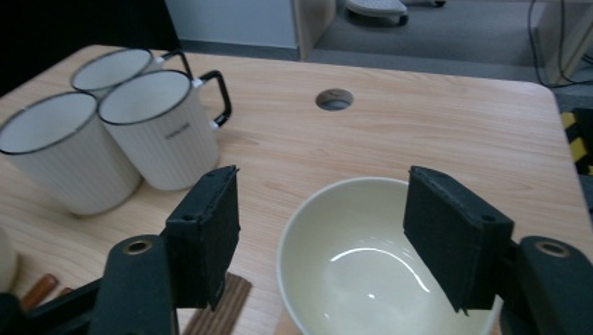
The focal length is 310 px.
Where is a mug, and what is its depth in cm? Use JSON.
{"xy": [58, 144], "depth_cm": 24.4}
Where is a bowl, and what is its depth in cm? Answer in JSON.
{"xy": [361, 289], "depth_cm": 22.2}
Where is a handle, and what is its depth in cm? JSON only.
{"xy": [221, 119], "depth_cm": 35.2}
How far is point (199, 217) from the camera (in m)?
0.068
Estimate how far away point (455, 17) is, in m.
1.739
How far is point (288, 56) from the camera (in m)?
1.643
